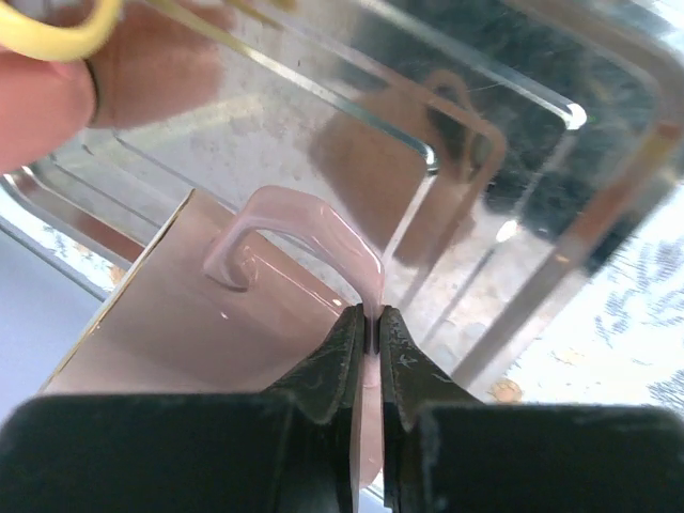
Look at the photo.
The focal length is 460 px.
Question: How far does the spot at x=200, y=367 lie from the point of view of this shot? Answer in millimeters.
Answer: 128 mm.

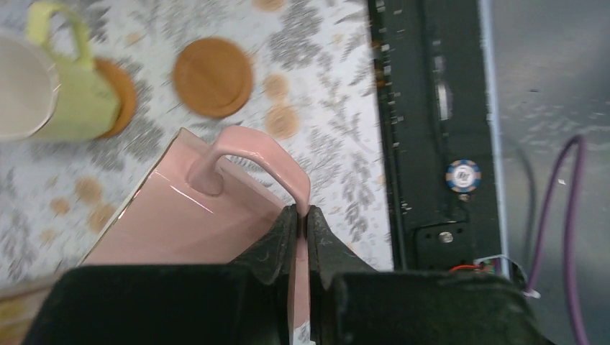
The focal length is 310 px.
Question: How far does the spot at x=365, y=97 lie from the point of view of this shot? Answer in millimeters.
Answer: 365 mm.

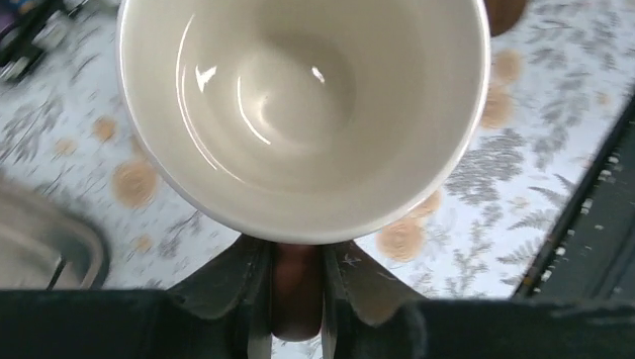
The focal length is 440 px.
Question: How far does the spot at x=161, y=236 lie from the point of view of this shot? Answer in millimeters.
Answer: 373 mm.

